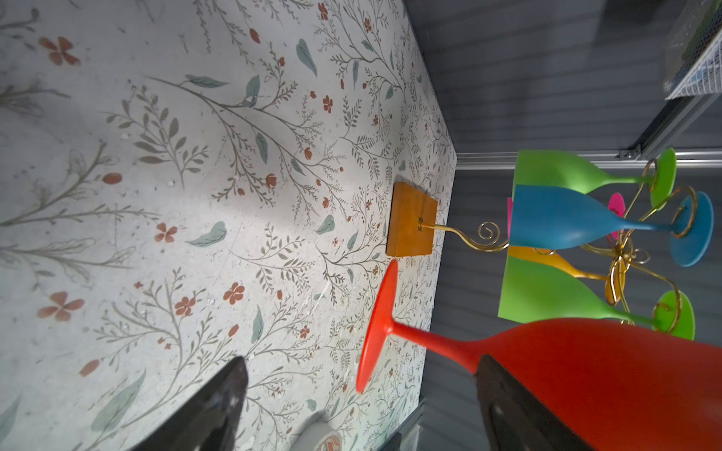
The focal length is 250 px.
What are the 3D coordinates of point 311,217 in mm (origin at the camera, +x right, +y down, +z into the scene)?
(-54, -9, 274)

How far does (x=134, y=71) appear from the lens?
140mm

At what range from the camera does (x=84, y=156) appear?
12.8 centimetres

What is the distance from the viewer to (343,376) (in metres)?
0.362

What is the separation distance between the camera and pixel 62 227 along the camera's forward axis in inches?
4.89

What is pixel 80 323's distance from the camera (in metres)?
0.133

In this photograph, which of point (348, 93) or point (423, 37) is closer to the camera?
point (348, 93)

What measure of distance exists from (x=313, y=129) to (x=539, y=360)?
0.248 m

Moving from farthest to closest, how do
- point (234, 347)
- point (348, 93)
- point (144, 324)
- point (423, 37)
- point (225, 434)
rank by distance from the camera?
point (423, 37), point (348, 93), point (234, 347), point (144, 324), point (225, 434)

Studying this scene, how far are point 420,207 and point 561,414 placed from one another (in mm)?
416

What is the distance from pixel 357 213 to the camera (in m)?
0.350

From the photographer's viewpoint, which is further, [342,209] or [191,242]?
[342,209]

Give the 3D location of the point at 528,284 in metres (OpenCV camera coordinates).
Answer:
(0.212, 0.070, 0.321)

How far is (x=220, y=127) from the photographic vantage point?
0.183m

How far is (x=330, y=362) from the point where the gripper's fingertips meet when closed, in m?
0.268

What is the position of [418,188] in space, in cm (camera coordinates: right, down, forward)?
(12.4, -7.5, 54.8)

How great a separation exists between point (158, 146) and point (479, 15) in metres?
0.522

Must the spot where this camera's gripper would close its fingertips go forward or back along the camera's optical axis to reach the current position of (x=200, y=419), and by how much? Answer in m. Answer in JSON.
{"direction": "back", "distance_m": 0.026}

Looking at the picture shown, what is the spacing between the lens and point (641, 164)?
646mm

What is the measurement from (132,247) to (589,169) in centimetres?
50.9

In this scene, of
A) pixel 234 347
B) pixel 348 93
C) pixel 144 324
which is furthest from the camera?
pixel 348 93

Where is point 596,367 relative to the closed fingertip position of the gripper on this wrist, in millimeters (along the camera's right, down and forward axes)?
(101, 6, 14)

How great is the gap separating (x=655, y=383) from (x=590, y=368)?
0.065 feet

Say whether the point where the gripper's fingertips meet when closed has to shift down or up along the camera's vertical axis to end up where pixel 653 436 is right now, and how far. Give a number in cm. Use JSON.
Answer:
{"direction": "down", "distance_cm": 2.1}

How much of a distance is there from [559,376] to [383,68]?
0.383 m

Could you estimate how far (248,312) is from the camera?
0.218 metres

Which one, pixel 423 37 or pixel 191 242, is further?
pixel 423 37
